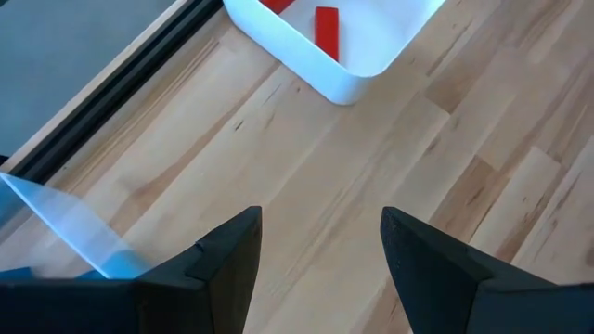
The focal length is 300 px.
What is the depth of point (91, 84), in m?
0.308
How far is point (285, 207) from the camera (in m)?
0.298
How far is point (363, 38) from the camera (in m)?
0.332
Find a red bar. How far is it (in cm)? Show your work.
Pixel: (330, 19)
Opposite edges: (315, 33), (338, 33)
Size in the image = 338 − 315 = 23 px
True size ≈ 2.5 cm
Depth = focal length × true size / size in the image = 300 × 2.5 / 23 = 32.6 cm
